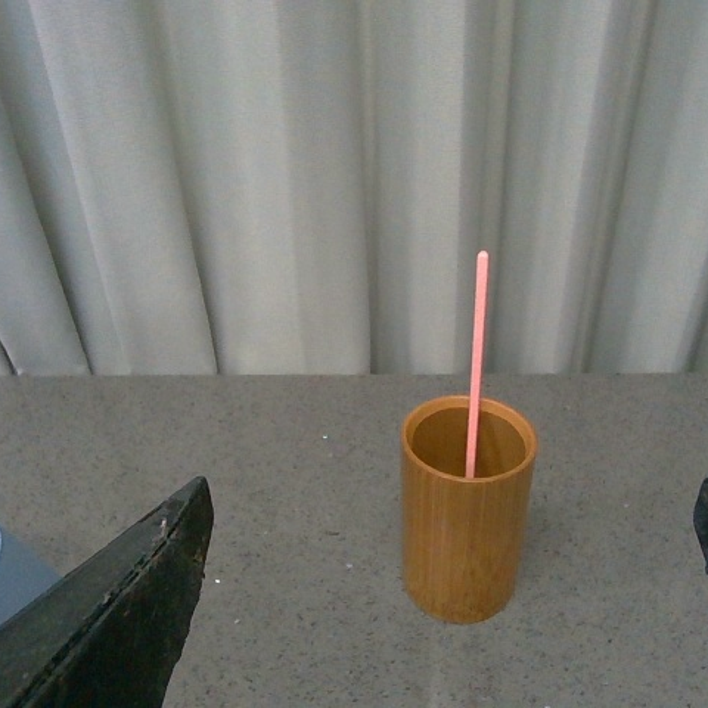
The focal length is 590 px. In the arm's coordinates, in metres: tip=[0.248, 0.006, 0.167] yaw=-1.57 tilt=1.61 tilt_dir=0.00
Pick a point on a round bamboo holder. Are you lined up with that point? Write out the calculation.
Round bamboo holder: pixel (468, 533)
Where the gripper would land if lowered vertically: below the image
Gap right in the image ≈ 0.029 m
Gap up in the image ≈ 0.177 m
Image right, in the arm's axes = (cos(yaw), sin(yaw)) = (cos(-1.57), sin(-1.57)) = (0.001, -1.000)
Image up, in the arm's axes = (-sin(yaw), cos(yaw)) = (1.000, 0.001)
Move = gap right × image right + gap up × image up = 0.029 × (0.001, -1.000) + 0.177 × (1.000, 0.001) = (0.177, -0.029) m
Goal = tip + move = (0.248, 0.006) + (0.177, -0.029) = (0.425, -0.023) m
Distance to move = √(0.177² + (-0.029)²) = 0.179 m
Lined up (within 0.02 m)? 0.179 ≥ 0.02, so no
